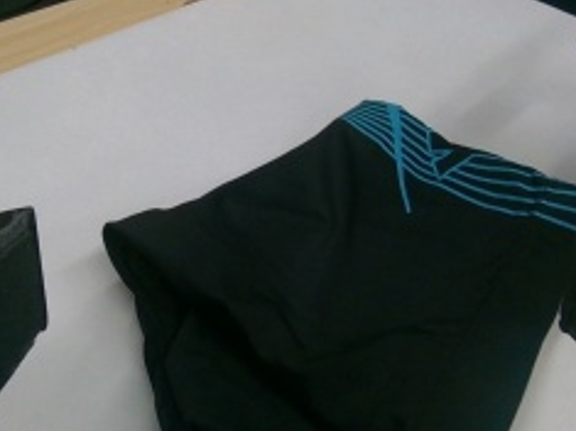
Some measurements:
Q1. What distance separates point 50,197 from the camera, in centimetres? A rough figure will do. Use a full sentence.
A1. Point 50,197 is at a depth of 27cm.

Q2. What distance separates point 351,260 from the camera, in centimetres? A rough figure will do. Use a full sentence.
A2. Point 351,260 is at a depth of 24cm.

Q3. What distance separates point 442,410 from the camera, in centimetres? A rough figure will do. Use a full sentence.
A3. Point 442,410 is at a depth of 19cm.

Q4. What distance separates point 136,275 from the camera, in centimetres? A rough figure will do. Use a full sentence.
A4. Point 136,275 is at a depth of 22cm.

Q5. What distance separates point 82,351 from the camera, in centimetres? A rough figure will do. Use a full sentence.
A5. Point 82,351 is at a depth of 22cm.

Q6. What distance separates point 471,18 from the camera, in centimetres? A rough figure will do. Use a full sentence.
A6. Point 471,18 is at a depth of 48cm.

